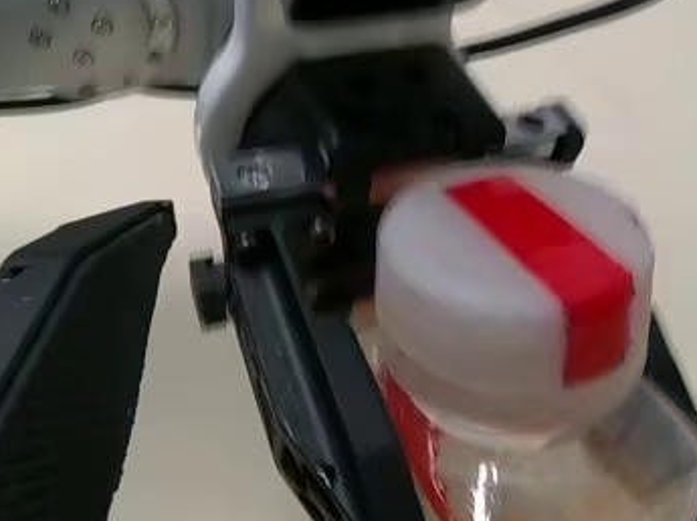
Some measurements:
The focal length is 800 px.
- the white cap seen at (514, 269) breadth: 34 millimeters
